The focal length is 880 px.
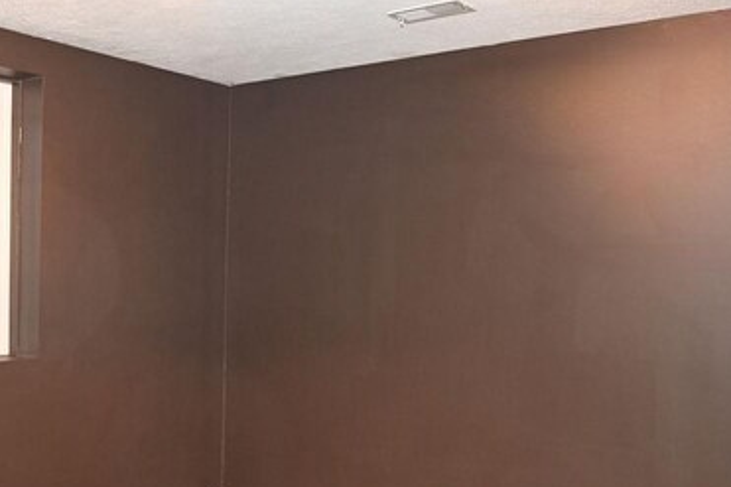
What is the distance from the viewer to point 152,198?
12.5 ft

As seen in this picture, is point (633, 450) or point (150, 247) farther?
point (150, 247)

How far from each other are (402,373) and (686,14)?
5.46 feet

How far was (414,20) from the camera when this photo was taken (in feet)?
10.1

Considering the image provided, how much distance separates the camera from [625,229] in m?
3.10

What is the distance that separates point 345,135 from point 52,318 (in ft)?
4.70

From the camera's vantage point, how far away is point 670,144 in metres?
3.03

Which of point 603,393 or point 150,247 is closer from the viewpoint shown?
point 603,393

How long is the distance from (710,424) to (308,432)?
167 centimetres

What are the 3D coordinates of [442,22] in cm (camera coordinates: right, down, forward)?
(26, -76, 311)

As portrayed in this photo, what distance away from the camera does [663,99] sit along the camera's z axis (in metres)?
3.05

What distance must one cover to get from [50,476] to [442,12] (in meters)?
2.28

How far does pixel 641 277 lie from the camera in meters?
3.07

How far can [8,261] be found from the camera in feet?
11.1

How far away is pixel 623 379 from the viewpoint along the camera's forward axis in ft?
10.1

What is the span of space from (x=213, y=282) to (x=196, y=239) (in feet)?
0.75

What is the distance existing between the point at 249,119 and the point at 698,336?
7.10 ft

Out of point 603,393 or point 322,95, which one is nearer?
point 603,393

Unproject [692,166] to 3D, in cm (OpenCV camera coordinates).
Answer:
(106, -25, 298)

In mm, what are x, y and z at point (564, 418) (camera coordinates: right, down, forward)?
(708, 629, 3208)

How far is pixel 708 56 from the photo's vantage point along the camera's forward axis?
2.97m
